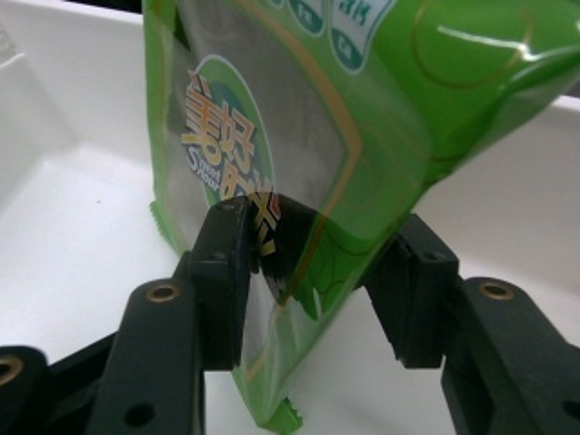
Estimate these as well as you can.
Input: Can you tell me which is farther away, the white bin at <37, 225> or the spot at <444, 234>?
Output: The white bin at <37, 225>
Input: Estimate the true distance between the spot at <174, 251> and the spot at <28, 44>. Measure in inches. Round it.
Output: 4 inches
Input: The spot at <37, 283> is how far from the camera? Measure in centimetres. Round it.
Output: 18 centimetres
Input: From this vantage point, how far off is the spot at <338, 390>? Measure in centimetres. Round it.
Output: 14 centimetres
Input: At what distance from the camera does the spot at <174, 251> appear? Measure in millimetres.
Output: 175 millimetres
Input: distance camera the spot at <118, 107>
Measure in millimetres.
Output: 176 millimetres
